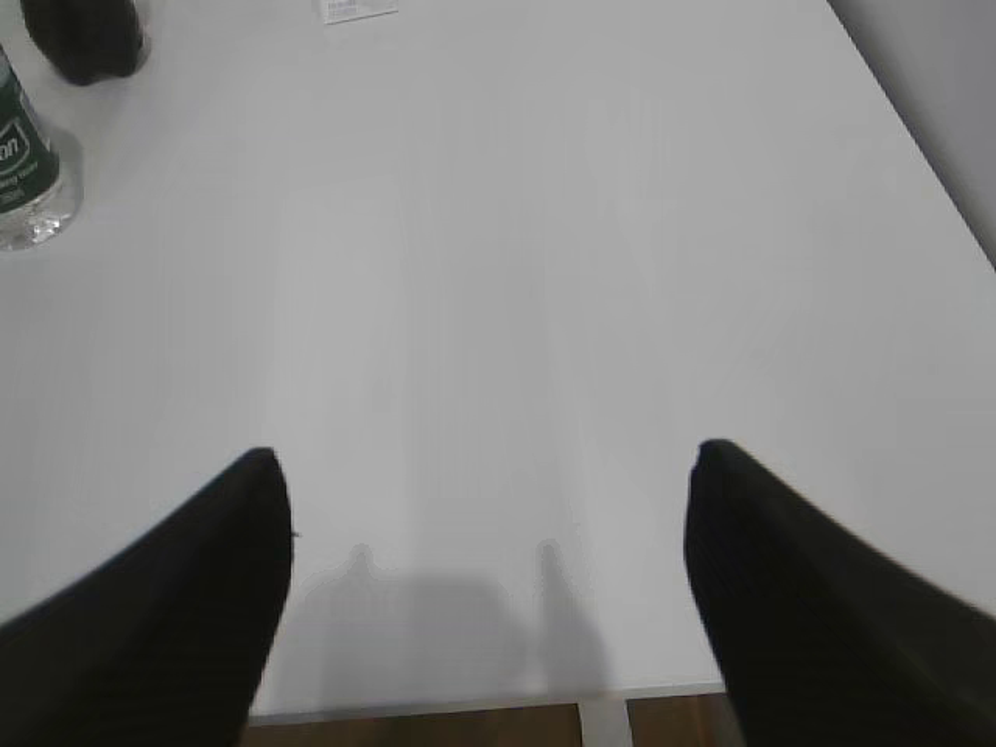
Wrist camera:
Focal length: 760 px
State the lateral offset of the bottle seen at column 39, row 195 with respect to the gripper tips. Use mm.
left by 189

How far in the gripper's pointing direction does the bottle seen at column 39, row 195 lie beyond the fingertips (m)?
0.231

